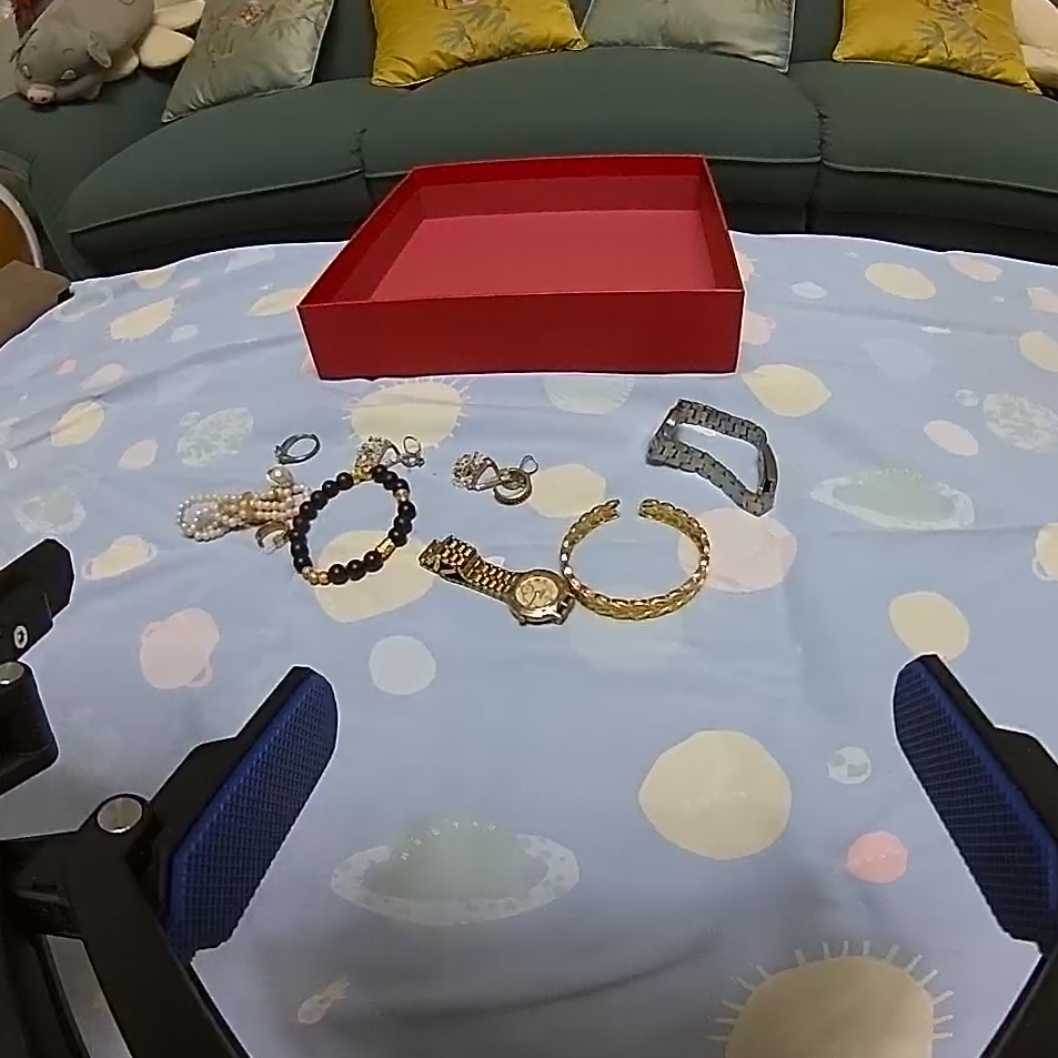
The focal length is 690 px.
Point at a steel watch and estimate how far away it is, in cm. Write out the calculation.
Pixel: (715, 456)
Edge pixels: (660, 423), (778, 480)
Size in pixels = sqrt((778 - 660)^2 + (480 - 423)^2) = 131 px
Real size ≈ 6.2 cm
Distance = focal length * real size / size in pixels = 690 * 6.2 / 131 = 32.7 cm
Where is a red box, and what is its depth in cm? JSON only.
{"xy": [532, 323], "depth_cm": 34.4}
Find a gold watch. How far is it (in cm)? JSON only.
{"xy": [504, 581], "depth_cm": 26.1}
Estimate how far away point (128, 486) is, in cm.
31.0
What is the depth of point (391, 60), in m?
1.121
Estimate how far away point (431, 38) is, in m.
1.102
